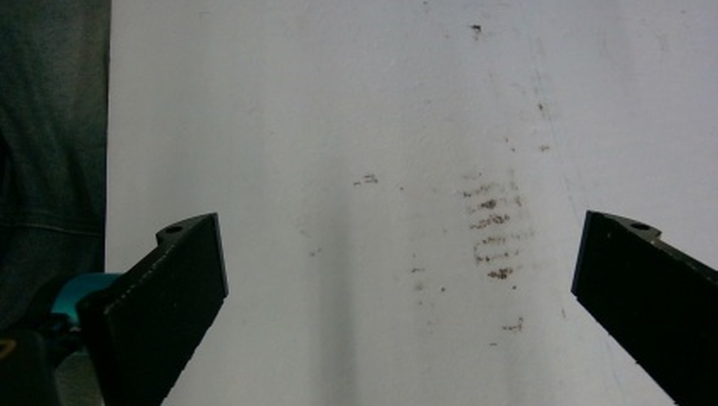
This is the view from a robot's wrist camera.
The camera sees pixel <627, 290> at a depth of 8.2 centimeters.
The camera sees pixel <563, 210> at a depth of 24.9 centimeters.
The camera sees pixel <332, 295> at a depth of 22.2 centimeters.
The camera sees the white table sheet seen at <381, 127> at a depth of 24.8 centimeters.
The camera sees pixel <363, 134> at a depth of 24.6 centimeters.
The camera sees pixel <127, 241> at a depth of 21.6 centimeters.
